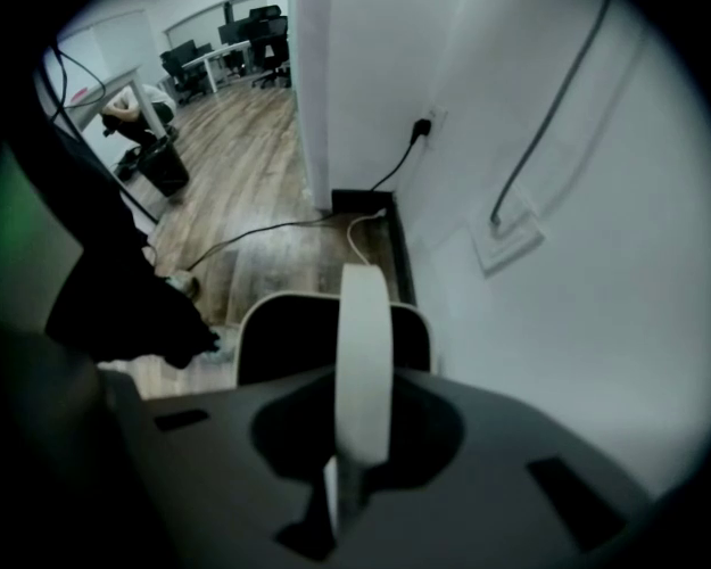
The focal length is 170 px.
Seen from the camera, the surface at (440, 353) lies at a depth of 11.6 inches.
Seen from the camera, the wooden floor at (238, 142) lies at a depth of 29.6 inches.
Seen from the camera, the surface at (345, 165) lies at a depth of 16.9 inches.
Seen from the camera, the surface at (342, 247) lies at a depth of 21.5 inches.
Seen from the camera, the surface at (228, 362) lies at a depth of 16.1 inches.
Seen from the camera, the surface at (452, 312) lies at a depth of 10.4 inches.
